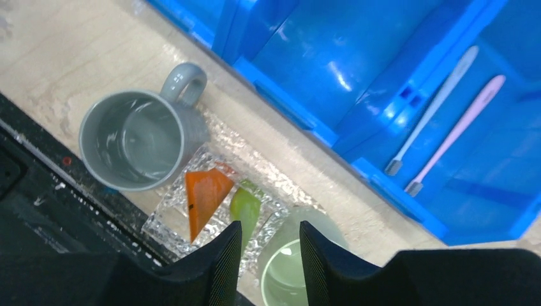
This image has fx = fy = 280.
**From the camera, how far is the point at [178, 195]? Answer in a sentence.**
The point at [178, 195] sits about 24.7 cm away.

**Need depth of the point at [324, 43] from the camera. Tell me briefly.**
32.4 cm from the camera.

**which one closer to camera, the point at [353, 151] or the point at [336, 182]? Answer in a sentence.**
It's the point at [353, 151].

